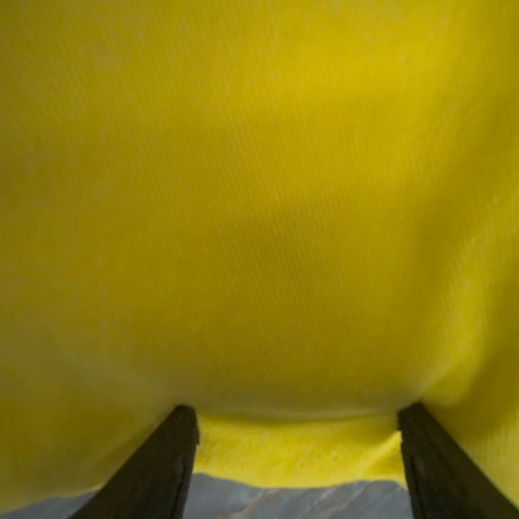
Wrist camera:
<question>In the wrist camera image, what side-to-side and up-down translation aligns the tool tip with the cloth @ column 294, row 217 (mm)? A rough figure will do. Don't use digits.</question>
<answer>one millimetre to the right, then sixty-two millimetres up</answer>
<question>Give me the range from the camera to the cloth. In mm, please. A rough figure will do. Don't use digits.</question>
<answer>seventy-seven millimetres</answer>
